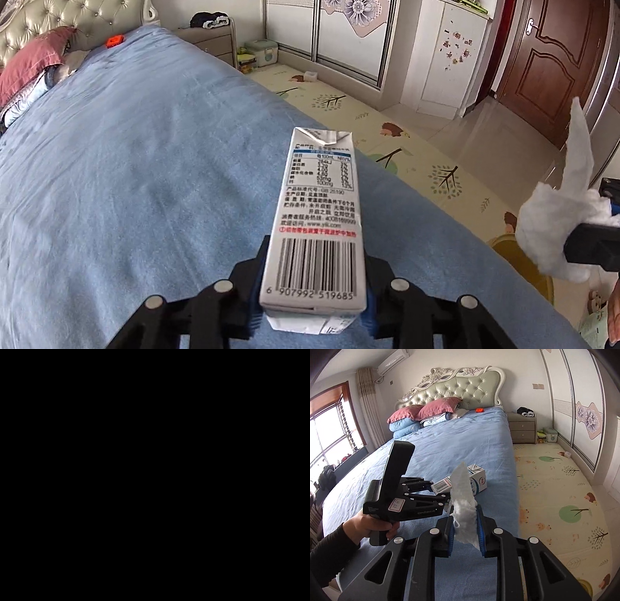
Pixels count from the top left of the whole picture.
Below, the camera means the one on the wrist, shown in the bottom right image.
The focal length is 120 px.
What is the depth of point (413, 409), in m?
1.44
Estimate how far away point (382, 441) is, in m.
1.91
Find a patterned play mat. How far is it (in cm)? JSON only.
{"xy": [562, 496], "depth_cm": 69.9}
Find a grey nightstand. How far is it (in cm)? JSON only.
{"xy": [522, 428], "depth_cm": 137.9}
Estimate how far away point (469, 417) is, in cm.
112.4
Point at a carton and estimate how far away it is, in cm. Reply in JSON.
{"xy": [478, 482], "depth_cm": 24.8}
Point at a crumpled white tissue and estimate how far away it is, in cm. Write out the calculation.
Location: (463, 496)
Endpoints: (453, 507), (476, 505)
Size in the image = √((476 − 453)² + (507 − 505)²) = 23 px
Actual size ≈ 2.4 cm
Distance = focal length × actual size / size in the image = 120 × 2.4 / 23 = 12.5 cm
